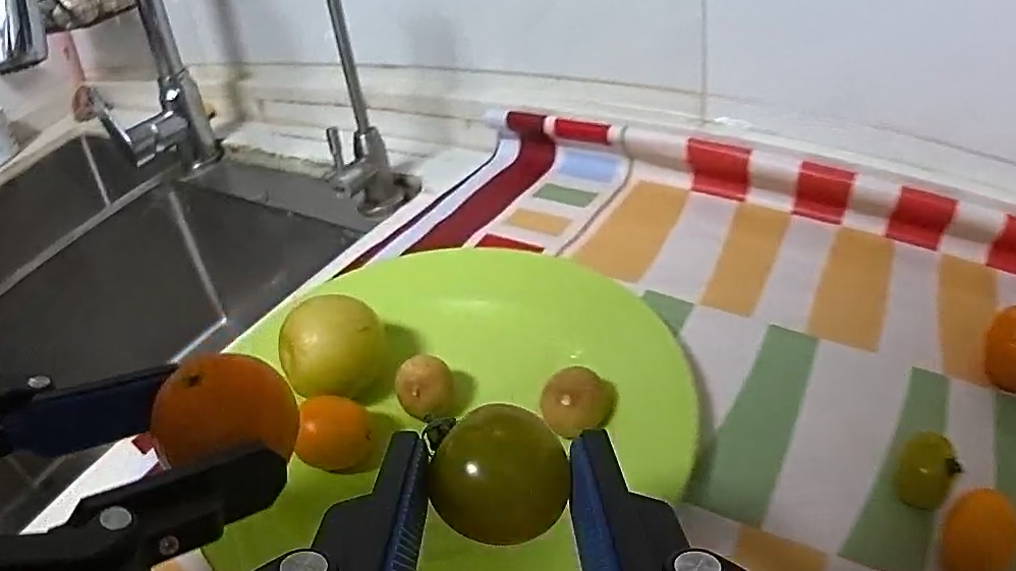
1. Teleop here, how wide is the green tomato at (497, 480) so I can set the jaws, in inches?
~1.1 inches
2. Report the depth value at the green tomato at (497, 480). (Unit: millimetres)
~111 millimetres
